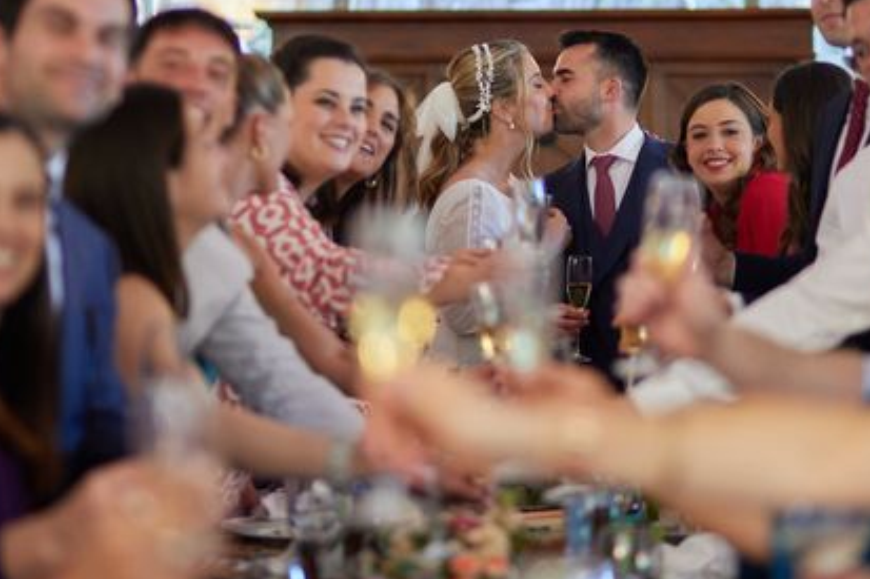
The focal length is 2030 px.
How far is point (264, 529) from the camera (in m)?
3.534
